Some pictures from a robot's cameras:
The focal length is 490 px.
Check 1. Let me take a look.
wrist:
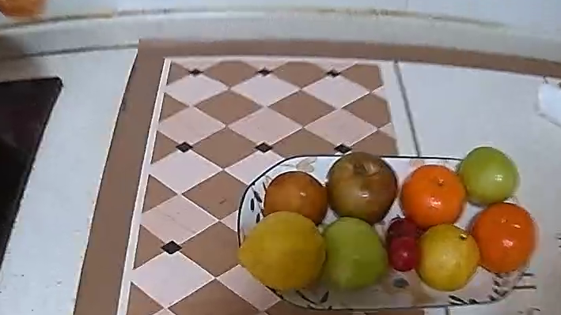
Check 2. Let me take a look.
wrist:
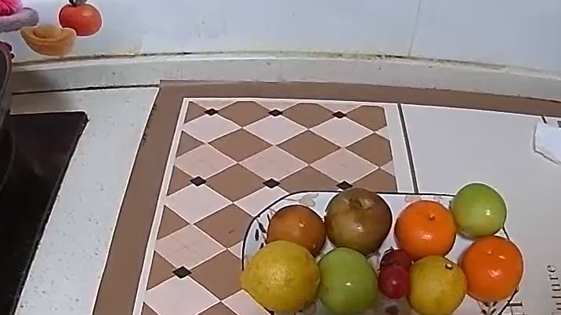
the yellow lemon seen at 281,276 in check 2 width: 62 mm
